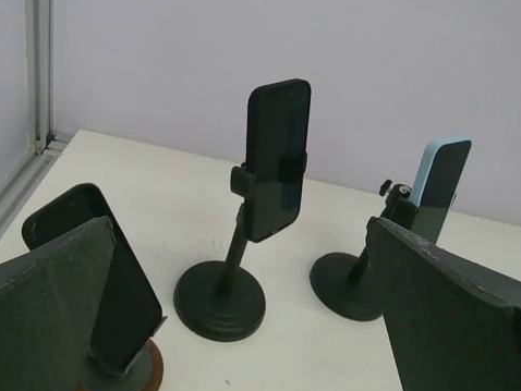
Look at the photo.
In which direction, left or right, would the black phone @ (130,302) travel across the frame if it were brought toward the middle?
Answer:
right
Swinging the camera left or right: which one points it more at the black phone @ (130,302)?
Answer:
left
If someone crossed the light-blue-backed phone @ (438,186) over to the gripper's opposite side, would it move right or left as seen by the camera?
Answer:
left
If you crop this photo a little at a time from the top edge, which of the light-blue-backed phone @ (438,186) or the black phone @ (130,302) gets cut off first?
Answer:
the light-blue-backed phone
